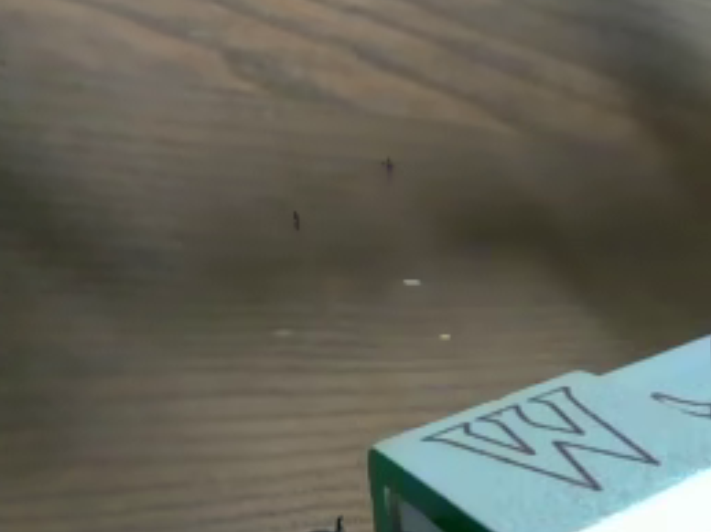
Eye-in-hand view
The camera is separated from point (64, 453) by 18 centimetres.
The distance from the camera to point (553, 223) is 28 centimetres.
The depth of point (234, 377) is 21 centimetres.
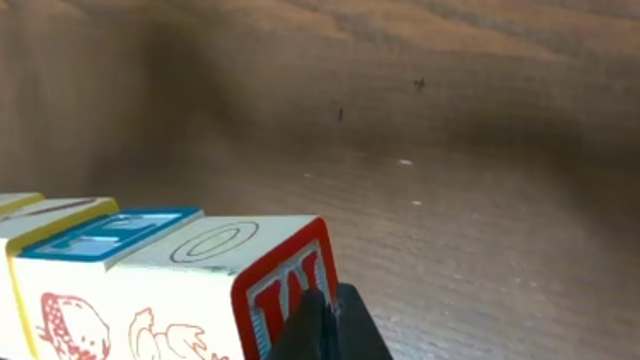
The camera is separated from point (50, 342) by 11 centimetres.
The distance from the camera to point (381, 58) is 25 centimetres.
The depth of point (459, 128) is 23 centimetres.
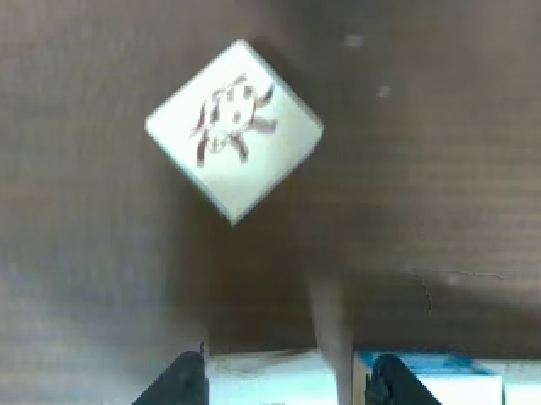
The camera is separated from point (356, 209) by 16 centimetres.
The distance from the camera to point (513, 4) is 17 centimetres.
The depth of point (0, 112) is 16 centimetres.
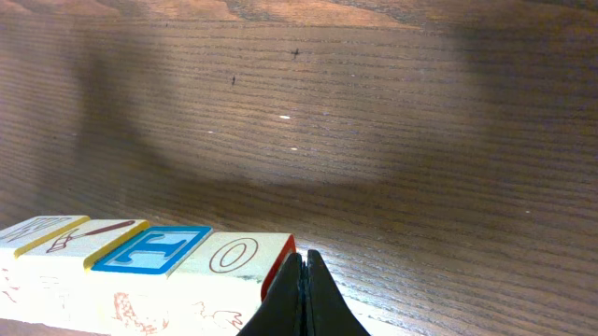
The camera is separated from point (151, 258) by 10 centimetres.
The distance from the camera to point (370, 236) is 14 centimetres.
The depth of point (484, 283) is 13 centimetres.
